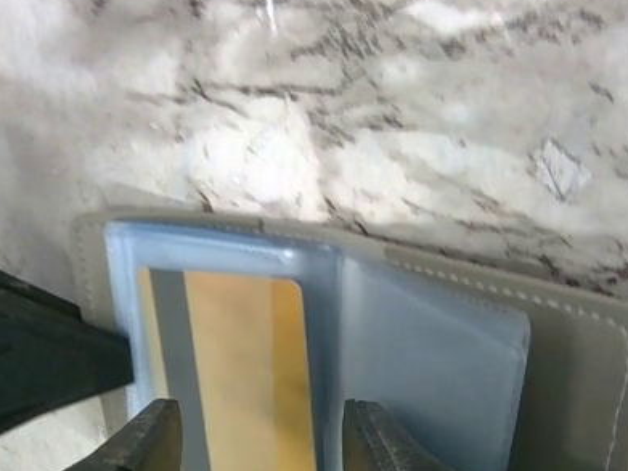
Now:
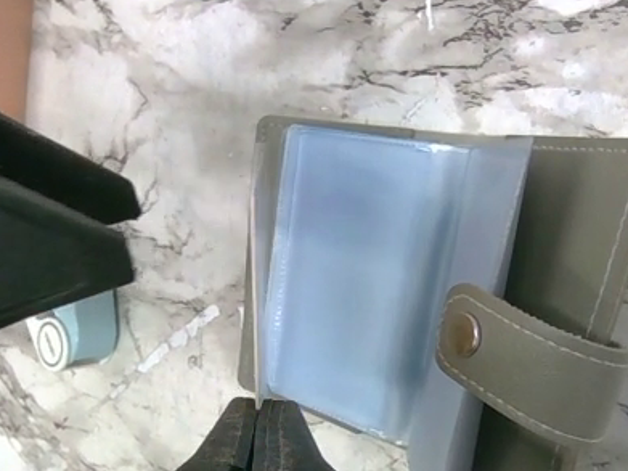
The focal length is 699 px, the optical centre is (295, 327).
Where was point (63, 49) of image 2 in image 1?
out of view
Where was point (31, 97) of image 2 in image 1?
out of view
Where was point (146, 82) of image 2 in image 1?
out of view
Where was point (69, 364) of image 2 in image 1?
out of view
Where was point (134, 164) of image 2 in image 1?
out of view
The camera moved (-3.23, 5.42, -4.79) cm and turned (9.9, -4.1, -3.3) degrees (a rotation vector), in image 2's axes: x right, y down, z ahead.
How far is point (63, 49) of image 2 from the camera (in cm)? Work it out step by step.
Same point in image 1: out of view, so can't triangulate
Depth by eye ~ 34.1 cm
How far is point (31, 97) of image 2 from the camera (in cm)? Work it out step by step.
Same point in image 1: out of view, so can't triangulate
Depth by eye ~ 36.3 cm
